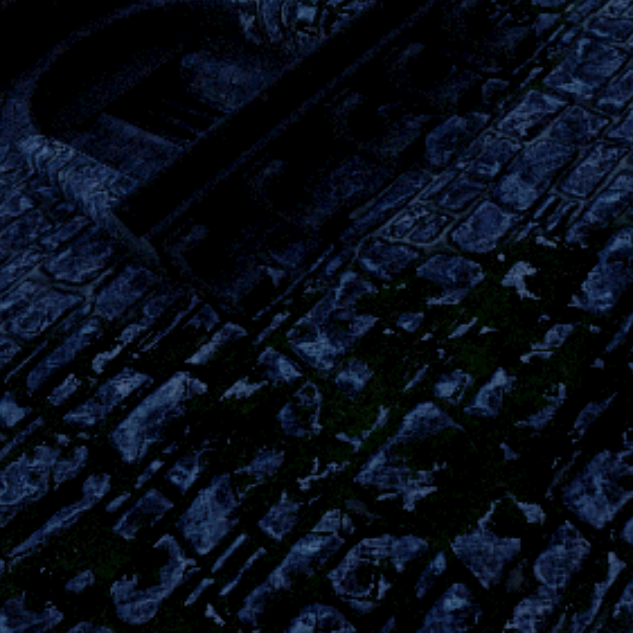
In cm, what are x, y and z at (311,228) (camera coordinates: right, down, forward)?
(-4, -67, 572)

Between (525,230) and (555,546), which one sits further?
(525,230)

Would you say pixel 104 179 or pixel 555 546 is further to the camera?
pixel 104 179

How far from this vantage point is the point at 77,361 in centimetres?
555

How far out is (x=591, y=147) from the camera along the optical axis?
5.99 meters

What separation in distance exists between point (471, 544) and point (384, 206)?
9.81 ft

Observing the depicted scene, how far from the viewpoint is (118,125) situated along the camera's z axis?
27.2 ft

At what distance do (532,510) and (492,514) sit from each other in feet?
0.76

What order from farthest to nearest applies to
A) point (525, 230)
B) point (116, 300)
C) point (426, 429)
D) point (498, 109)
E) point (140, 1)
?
point (140, 1) > point (498, 109) > point (116, 300) > point (525, 230) > point (426, 429)

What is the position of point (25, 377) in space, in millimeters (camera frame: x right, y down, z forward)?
(-2239, 489, 5545)

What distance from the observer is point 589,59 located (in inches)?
267

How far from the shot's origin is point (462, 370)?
480 cm

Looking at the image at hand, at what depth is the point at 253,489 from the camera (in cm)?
451

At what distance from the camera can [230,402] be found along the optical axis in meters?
5.00

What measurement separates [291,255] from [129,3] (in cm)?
545

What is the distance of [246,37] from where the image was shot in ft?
29.5

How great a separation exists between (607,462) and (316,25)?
580 cm

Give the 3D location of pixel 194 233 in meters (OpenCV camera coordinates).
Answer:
(-0.93, -0.62, 5.59)

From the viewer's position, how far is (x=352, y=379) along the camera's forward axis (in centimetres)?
493

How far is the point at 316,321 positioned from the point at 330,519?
159cm

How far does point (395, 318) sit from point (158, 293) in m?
1.97

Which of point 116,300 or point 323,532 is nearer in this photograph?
point 323,532

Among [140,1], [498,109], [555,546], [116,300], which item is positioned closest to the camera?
[555,546]
